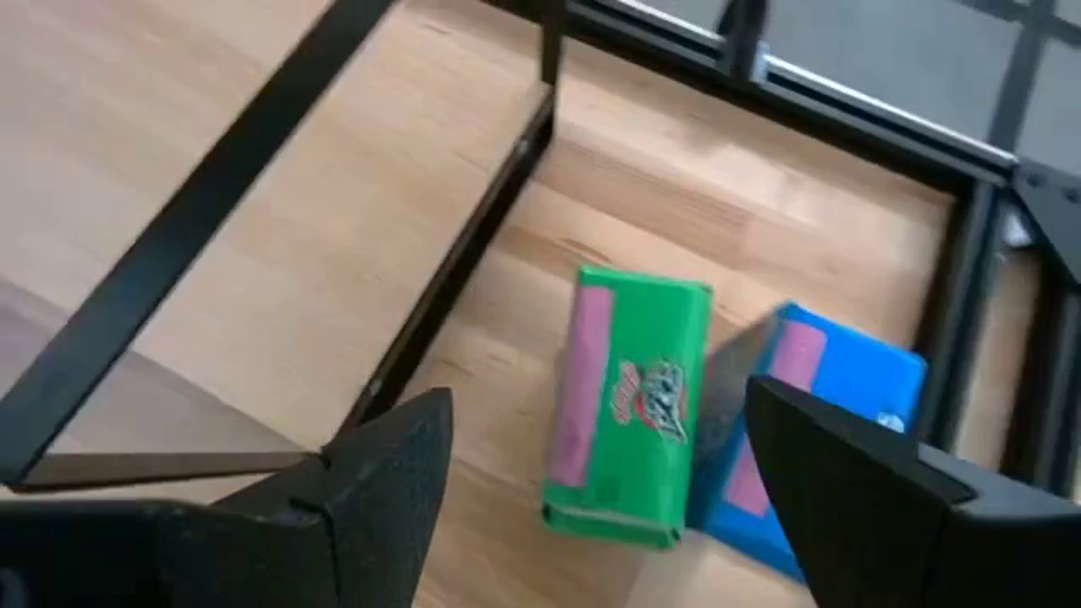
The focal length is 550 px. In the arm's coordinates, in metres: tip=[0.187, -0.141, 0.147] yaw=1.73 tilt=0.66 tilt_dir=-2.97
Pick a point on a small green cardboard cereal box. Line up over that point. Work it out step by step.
Small green cardboard cereal box: at (627, 406)
Spot straight below the gripper: (593, 416)
Gap right in the image ≈ 0.010 m
Gap up in the image ≈ 0.003 m
Image right, in the arm's axes = (cos(yaw), sin(yaw)) = (cos(1.73), sin(1.73)) = (-0.159, 0.987)
Image up, in the arm's axes = (-sin(yaw), cos(yaw)) = (-0.987, -0.159)
Move = gap right × image right + gap up × image up = 0.010 × (-0.159, 0.987) + 0.003 × (-0.987, -0.159) = (-0.005, 0.009) m
New position = tip + move = (0.187, -0.141) + (-0.005, 0.009) = (0.182, -0.132) m
Distance to move = √((-0.005)² + 0.009²) = 0.010 m
Lined up before moving (within 0.02 m)? 0.010 < 0.02, so yes
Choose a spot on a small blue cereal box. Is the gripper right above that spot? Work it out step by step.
Small blue cereal box: at (858, 375)
Spot straight below the gripper: (593, 416)
Gap right in the image ≈ 0.077 m
Gap up in the image ≈ 0.012 m
Image right, in the arm's axes = (cos(yaw), sin(yaw)) = (cos(1.73), sin(1.73)) = (-0.159, 0.987)
Image up, in the arm's axes = (-sin(yaw), cos(yaw)) = (-0.987, -0.159)
Move = gap right × image right + gap up × image up = 0.077 × (-0.159, 0.987) + 0.012 × (-0.987, -0.159) = (-0.024, 0.074) m
New position = tip + move = (0.187, -0.141) + (-0.024, 0.074) = (0.163, -0.067) m
Distance to move = √((-0.024)² + 0.074²) = 0.078 m
Lined up (within 0.02 m)? 0.078 ≥ 0.02, so no
